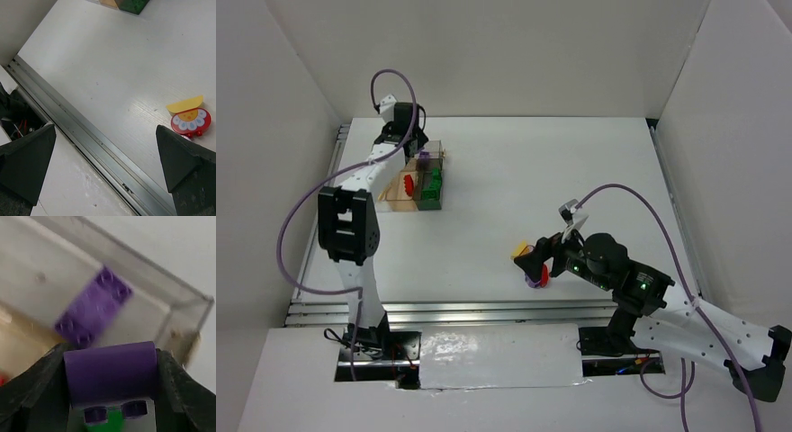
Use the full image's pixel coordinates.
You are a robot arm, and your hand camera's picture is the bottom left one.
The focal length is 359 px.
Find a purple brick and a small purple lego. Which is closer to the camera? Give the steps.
Purple brick: pixel (93, 306), depth ≈ 25.6 cm
Small purple lego: pixel (109, 370), depth ≈ 12.5 cm
Depths: 12.5 < 25.6
Answer: small purple lego
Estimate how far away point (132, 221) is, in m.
0.310
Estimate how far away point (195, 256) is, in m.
0.325
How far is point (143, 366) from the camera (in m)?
0.126
